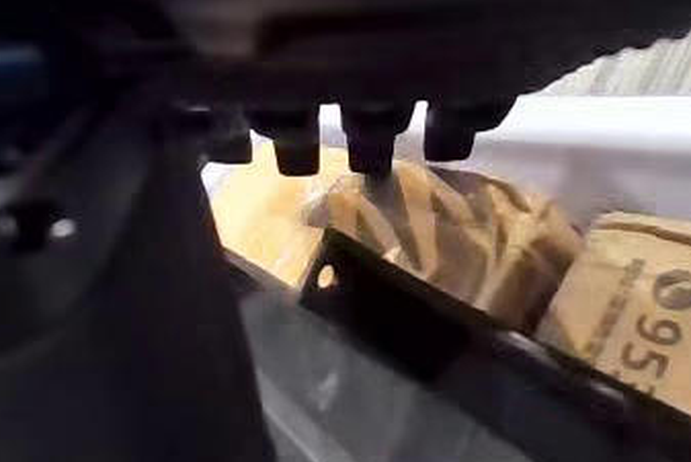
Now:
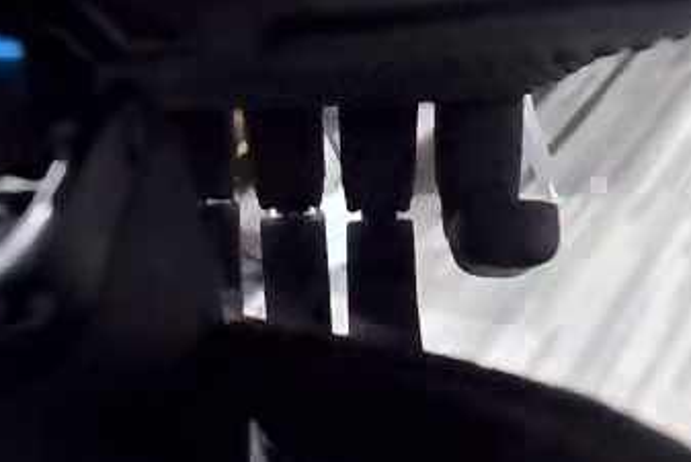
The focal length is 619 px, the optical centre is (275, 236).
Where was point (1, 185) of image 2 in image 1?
moved
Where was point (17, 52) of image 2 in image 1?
moved
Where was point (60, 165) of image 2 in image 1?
moved
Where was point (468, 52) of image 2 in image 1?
on the gripper
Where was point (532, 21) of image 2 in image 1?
on the gripper
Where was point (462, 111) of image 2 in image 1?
on the gripper
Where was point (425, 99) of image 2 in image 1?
on the gripper
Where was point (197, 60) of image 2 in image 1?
on the gripper
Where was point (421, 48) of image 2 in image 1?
on the gripper
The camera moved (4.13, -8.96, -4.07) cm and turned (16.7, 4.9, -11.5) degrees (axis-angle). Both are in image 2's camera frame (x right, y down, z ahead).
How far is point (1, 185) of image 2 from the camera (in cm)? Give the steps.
Same point in image 1: it moved, so can't triangulate
Depth ≈ 5.5 cm
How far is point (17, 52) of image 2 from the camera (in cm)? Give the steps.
Same point in image 1: it moved, so can't triangulate
Depth ≈ 5.6 cm
